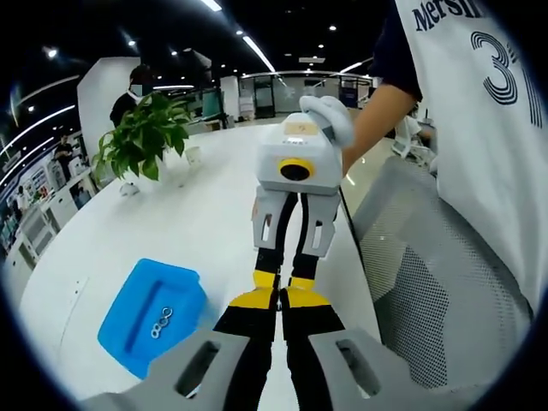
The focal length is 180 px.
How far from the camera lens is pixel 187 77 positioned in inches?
152.89

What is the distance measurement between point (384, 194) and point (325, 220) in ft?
0.625

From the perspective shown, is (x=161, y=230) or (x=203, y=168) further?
(x=203, y=168)

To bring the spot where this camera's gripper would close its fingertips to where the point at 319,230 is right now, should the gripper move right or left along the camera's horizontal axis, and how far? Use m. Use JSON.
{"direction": "right", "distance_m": 0.036}

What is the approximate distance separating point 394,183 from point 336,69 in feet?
22.201

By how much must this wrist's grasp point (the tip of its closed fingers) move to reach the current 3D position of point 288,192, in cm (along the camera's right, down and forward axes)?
(0.7, -7.3, 6.2)

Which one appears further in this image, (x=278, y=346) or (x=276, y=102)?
(x=276, y=102)

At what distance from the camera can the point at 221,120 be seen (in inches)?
64.05

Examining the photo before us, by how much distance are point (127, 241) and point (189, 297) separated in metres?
0.309

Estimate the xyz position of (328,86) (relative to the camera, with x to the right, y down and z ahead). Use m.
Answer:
(1.800, -4.223, 5.187)

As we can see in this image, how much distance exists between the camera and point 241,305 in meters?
0.083

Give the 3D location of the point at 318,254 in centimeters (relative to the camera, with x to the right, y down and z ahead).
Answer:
(3.7, 4.3, 15.6)

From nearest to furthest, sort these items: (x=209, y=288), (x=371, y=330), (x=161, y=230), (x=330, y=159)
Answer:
(x=330, y=159) → (x=371, y=330) → (x=209, y=288) → (x=161, y=230)

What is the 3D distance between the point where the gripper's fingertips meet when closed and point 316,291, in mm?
141

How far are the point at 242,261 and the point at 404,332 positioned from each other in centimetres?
27.7

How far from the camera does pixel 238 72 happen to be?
16.403 ft

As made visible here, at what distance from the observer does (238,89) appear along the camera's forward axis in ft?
17.991

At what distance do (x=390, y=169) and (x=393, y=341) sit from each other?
277 millimetres

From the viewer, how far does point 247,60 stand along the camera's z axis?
4219mm

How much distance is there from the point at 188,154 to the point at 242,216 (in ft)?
1.460

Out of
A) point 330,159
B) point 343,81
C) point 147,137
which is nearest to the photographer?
point 330,159

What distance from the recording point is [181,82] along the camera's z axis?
3979mm

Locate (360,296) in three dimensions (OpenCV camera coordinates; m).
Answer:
(0.117, 0.127, 0.213)

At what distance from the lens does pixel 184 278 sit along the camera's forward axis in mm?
215

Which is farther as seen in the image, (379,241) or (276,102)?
(276,102)

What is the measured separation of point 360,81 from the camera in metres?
4.715

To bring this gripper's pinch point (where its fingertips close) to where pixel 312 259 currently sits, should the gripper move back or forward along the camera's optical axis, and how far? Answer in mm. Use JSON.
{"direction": "forward", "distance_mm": 40}
